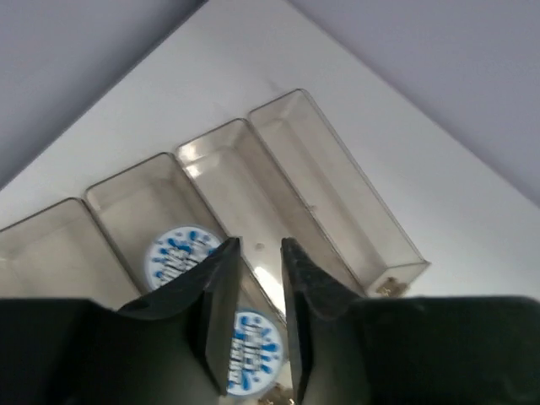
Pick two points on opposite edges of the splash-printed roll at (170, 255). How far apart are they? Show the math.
True span: about 5.4 cm
Opposite edges: (145, 270), (209, 232)
Span in the image = sqrt((209 - 145)^2 + (270 - 232)^2) = 74 px
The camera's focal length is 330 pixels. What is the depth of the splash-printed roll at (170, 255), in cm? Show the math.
Distance from the camera = focal length * true span / span in the image = 330 * 5.4 / 74 = 24.1 cm
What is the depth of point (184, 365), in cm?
6.2
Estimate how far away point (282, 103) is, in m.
0.35
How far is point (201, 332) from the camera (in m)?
0.08
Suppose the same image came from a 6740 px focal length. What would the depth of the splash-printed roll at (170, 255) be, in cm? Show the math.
Distance from the camera = focal length * true span / span in the image = 6740 * 5.4 / 74 = 491.8 cm
